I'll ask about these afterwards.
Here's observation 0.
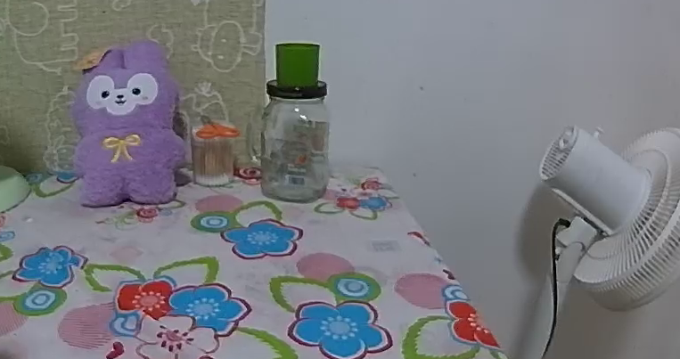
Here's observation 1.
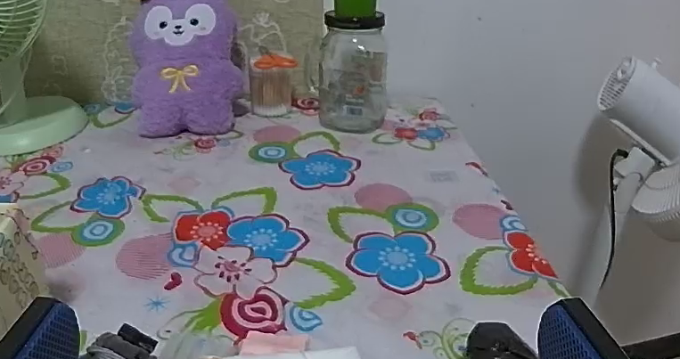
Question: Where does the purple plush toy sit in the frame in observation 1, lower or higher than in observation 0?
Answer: higher

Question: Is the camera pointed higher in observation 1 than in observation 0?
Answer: no

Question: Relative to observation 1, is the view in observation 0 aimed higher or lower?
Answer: higher

